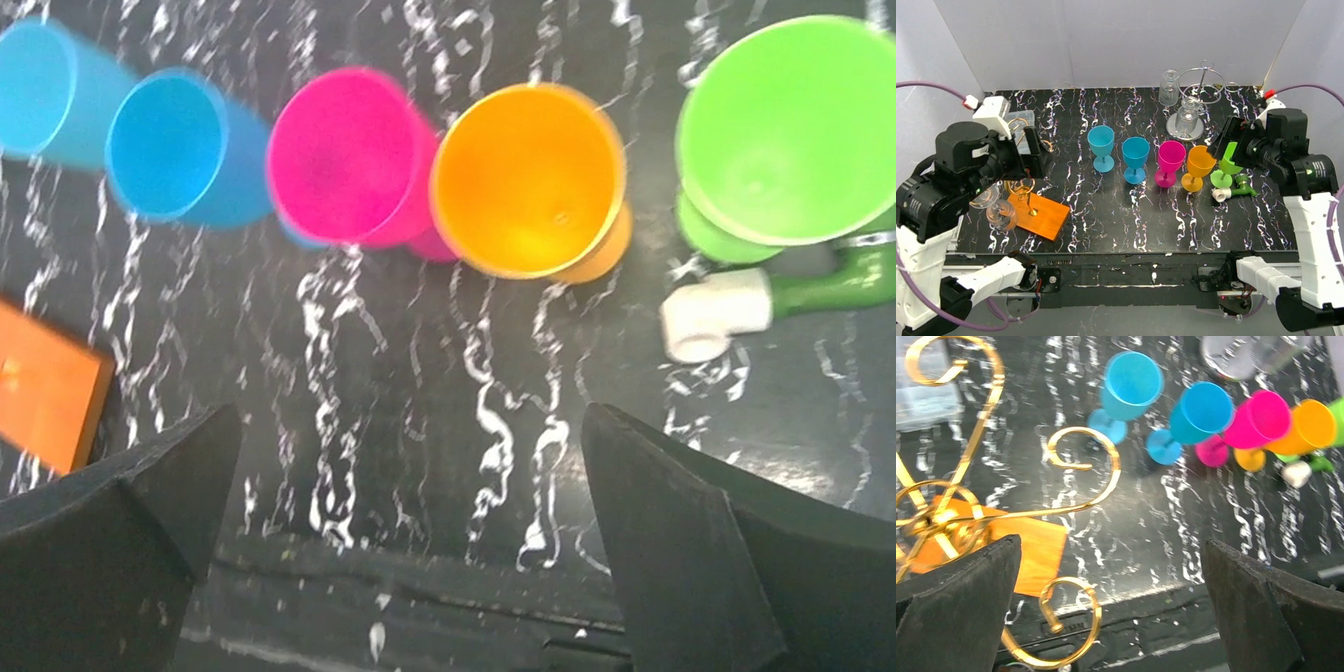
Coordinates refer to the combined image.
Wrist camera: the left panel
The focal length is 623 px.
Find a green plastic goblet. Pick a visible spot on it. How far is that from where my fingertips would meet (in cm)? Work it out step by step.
Where the fingertips would meet: pixel (384, 408), depth ≈ 14.9 cm
Green plastic goblet: pixel (804, 128), depth ≈ 23.2 cm
Forward = object depth - fingertip depth = 23.2 - 14.9 = 8.3 cm
Right of the fingertips ≈ 15.4 cm
Down from the fingertips ≈ -9.5 cm
Total distance = √(forward² + right² + down²) = √(8.3² + 15.4² + (-9.5)²) = 19.9 cm
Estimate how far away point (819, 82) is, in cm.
22.9
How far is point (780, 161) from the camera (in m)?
0.237
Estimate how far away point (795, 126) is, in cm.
23.4
